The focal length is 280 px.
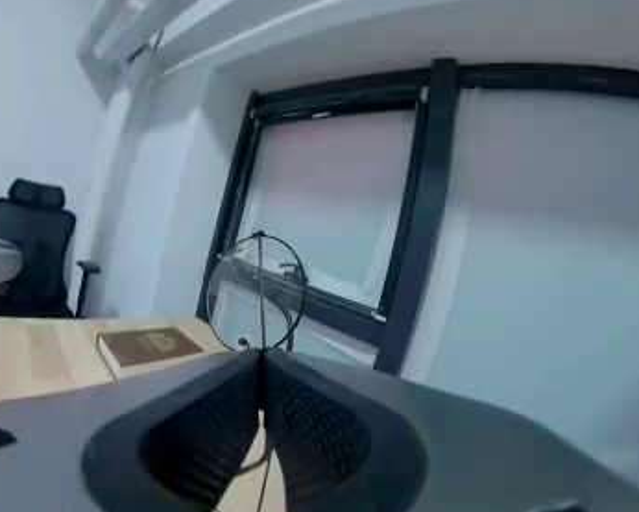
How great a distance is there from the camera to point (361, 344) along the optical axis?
93.3cm

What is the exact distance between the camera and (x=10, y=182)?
0.968 meters

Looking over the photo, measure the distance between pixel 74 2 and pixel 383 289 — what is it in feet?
7.886

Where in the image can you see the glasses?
(255, 289)

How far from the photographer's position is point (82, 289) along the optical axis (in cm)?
107.2

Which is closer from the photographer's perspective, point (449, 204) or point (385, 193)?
point (449, 204)

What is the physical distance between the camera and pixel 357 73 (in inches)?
36.47

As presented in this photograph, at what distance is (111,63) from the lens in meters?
1.207

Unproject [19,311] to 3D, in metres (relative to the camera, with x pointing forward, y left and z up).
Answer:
(0.913, 1.450, -0.349)

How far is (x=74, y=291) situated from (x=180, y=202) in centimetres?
96.2

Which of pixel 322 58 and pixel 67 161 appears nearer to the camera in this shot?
pixel 322 58

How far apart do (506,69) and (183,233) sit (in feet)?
4.388

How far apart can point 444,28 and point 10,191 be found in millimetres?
2034

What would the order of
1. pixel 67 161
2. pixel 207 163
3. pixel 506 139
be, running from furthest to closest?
pixel 67 161, pixel 207 163, pixel 506 139

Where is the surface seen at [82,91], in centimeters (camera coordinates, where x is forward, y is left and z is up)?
(117.1, 148.2, 101.5)

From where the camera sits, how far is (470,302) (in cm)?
80.2

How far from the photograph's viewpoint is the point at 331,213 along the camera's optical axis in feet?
3.414

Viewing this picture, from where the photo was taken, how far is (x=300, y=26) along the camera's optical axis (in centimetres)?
75.0
